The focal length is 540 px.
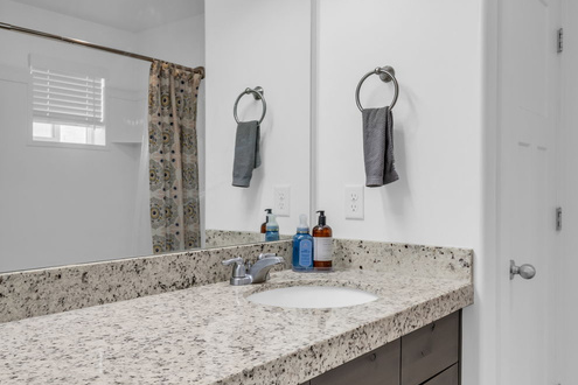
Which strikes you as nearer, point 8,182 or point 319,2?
point 8,182

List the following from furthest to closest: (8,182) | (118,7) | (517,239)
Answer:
(517,239)
(118,7)
(8,182)

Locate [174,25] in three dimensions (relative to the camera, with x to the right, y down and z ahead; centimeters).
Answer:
(-33, -47, 151)

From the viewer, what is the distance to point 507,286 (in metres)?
1.80

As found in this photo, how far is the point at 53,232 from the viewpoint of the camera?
1.18 meters

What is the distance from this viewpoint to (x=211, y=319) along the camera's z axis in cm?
114

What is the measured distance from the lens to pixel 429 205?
1.73m

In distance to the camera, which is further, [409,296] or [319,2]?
[319,2]

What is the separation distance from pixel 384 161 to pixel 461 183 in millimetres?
237

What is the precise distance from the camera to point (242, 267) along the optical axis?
1.58m

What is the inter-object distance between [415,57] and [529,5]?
0.59m

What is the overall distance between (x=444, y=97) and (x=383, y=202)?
1.26 feet

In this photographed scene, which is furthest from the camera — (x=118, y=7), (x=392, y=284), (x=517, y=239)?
(x=517, y=239)

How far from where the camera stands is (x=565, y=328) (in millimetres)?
2415

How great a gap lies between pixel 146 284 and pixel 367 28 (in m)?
1.13

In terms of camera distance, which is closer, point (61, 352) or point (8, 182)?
point (61, 352)

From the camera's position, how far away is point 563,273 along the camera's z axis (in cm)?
242

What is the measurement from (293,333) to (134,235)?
0.55 m

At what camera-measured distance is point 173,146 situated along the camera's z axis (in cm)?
153

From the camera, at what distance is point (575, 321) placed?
2398mm

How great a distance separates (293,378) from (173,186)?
30.5 inches

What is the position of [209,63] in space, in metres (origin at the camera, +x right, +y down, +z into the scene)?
(-0.25, -0.39, 1.64)

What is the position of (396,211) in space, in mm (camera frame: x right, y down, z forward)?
(346, 63, 1803)
